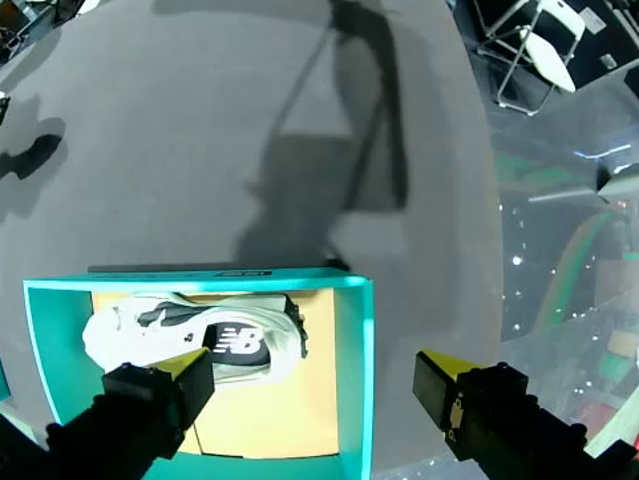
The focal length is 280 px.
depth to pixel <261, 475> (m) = 0.28
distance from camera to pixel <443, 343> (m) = 0.37
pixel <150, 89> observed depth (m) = 0.34
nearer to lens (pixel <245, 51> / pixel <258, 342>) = pixel <258, 342>
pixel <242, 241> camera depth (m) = 0.35
